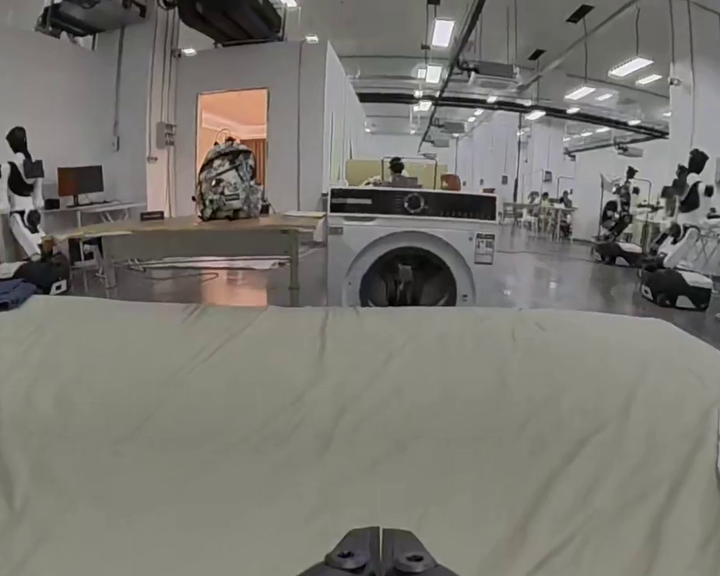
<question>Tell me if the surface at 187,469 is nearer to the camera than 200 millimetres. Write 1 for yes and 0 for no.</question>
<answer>0</answer>
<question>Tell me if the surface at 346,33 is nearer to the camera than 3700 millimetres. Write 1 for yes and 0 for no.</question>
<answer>0</answer>
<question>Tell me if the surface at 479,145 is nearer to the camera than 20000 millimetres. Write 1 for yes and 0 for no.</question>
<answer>1</answer>
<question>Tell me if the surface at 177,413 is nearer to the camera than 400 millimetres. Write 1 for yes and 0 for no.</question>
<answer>0</answer>
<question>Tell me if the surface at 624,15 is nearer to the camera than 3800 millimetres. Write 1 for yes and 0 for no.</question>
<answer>0</answer>
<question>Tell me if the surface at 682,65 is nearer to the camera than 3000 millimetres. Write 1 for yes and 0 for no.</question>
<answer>0</answer>
